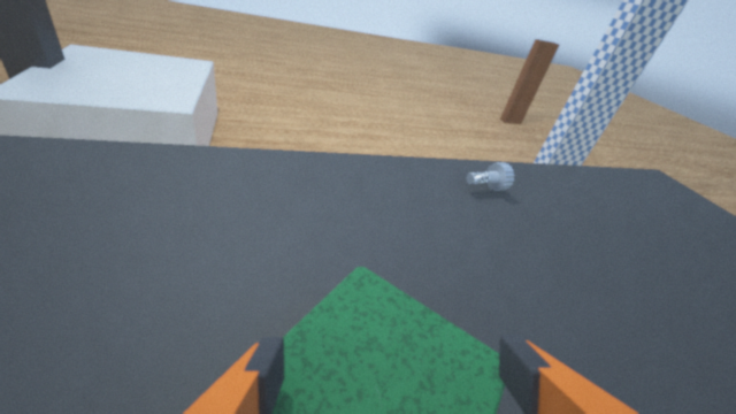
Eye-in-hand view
gripper translation to the spot at 188,156 - 13.6 cm left, 6.6 cm up, 15.7 cm forward.
the bolt at 495,176 separation from fingertips - 21.8 cm.
L/R offset from the fingertips to the spot at 15,277 - 16.3 cm left.
the spot at 15,277 axial distance ahead of gripper - 5.3 cm.
planar fingertip move to the spot at 467,189 - 8.3 cm right, 4.1 cm up.
depth at the spot at 467,189 - 28.6 cm.
